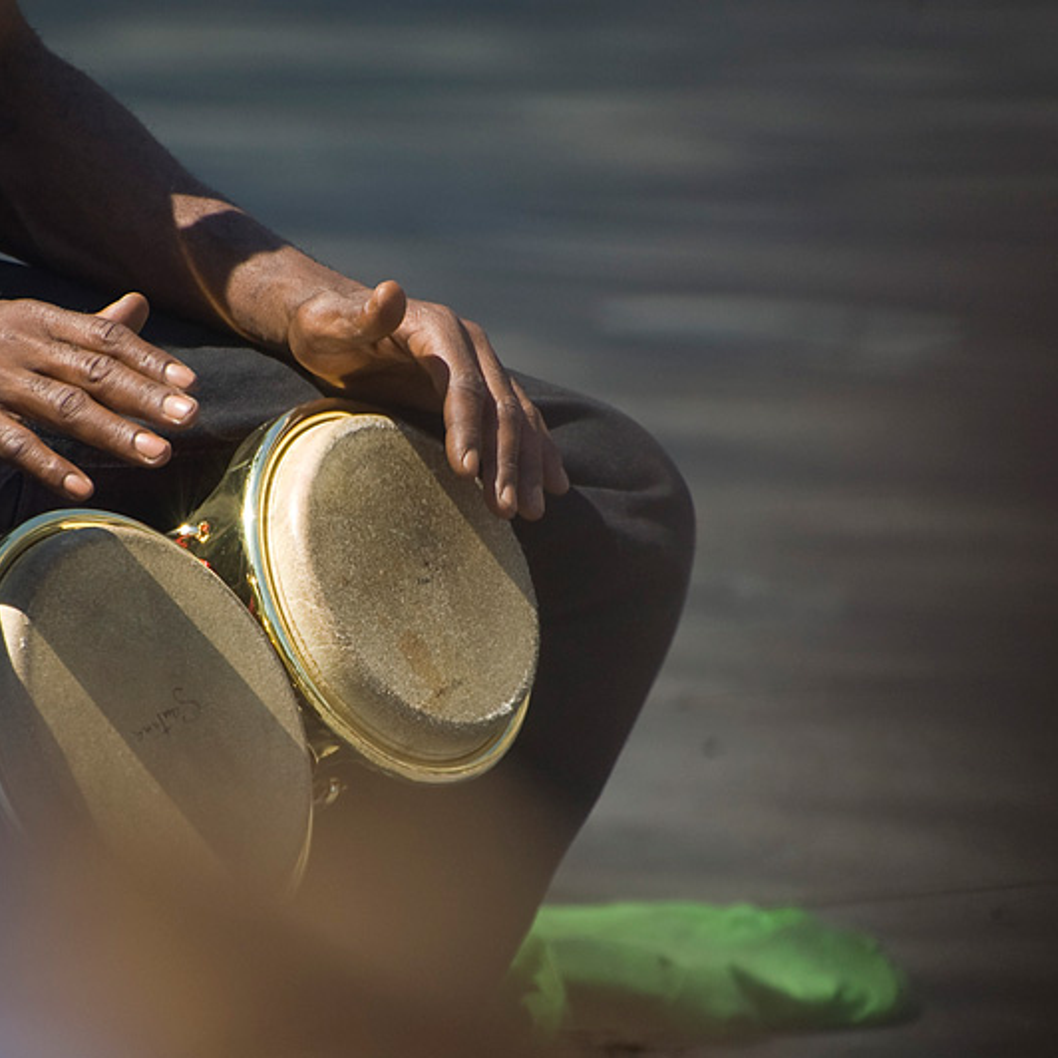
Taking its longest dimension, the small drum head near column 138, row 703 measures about 0.20 metres.
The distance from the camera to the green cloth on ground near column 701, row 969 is 1.62 metres.
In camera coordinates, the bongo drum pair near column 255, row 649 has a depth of 1.25 metres.
